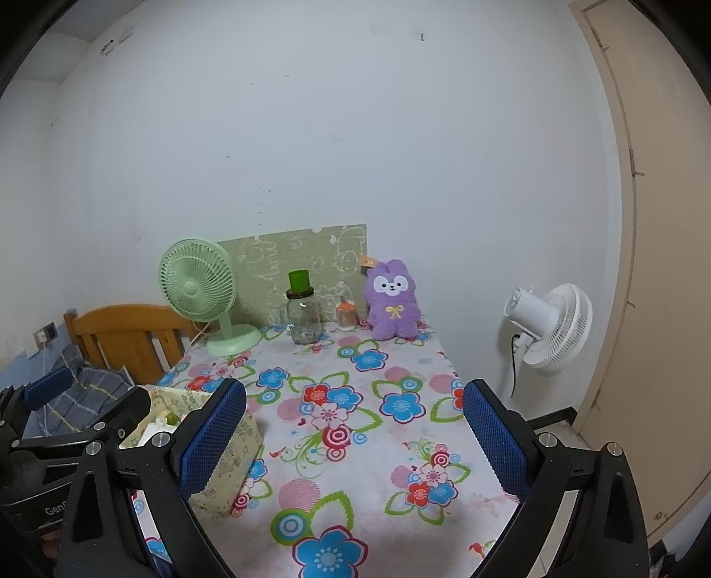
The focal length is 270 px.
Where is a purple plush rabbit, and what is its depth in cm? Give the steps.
Location: (389, 291)
Edges: (368, 304), (414, 296)
Span in the image = √((414 - 368)² + (304 - 296)²) = 47 px
Actual span ≈ 12.4 cm
Distance = focal length × actual span / span in the image = 270 × 12.4 / 47 = 71.2 cm
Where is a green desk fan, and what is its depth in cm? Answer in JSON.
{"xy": [196, 274], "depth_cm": 55.7}
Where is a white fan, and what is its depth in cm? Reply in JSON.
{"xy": [556, 322], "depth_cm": 61.9}
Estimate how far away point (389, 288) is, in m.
0.706
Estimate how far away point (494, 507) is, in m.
0.237
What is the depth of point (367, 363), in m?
0.599
